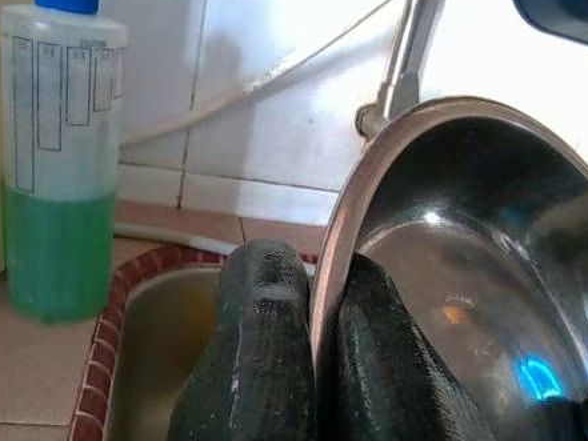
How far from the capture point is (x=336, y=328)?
78mm

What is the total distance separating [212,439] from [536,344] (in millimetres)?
165

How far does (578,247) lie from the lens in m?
0.191

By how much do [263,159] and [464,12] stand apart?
0.213 meters

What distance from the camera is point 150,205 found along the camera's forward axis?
48.1 centimetres

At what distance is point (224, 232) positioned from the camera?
46.6cm

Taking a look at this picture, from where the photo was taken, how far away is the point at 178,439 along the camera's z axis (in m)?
0.059

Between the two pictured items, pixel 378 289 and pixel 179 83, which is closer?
pixel 378 289

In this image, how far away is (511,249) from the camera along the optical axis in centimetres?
19.3

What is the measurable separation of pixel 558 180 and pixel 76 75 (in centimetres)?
21.4

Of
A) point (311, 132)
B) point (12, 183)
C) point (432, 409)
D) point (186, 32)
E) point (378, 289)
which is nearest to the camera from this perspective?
point (432, 409)

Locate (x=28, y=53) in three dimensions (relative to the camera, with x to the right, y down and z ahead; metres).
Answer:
(-0.125, -0.078, 0.247)

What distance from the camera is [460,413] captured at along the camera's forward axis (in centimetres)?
6.1

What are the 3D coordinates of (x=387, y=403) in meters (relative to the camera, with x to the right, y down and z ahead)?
(0.011, 0.021, 0.061)

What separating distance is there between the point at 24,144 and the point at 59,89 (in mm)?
34

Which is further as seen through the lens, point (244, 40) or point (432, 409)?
point (244, 40)

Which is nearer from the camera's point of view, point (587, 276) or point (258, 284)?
point (258, 284)

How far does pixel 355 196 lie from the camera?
0.098 metres

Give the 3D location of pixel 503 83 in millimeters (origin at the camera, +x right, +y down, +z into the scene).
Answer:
(192, -126, 503)

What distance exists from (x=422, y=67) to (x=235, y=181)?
19.4 cm

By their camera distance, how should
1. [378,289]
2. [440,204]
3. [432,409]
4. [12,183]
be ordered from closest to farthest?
[432,409] → [378,289] → [440,204] → [12,183]

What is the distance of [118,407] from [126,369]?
0.035 metres

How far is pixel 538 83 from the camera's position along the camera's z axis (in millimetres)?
511
